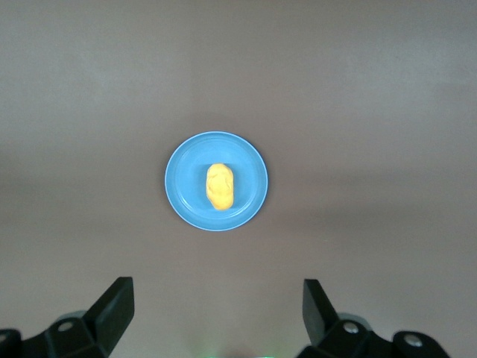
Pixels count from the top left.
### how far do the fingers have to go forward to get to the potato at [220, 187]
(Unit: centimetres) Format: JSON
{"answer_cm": 36.6}

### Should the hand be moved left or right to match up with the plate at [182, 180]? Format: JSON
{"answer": "left"}

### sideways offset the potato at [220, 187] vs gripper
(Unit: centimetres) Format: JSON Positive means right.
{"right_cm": -2.2}

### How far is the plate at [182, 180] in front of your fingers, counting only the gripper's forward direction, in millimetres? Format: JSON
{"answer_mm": 413}

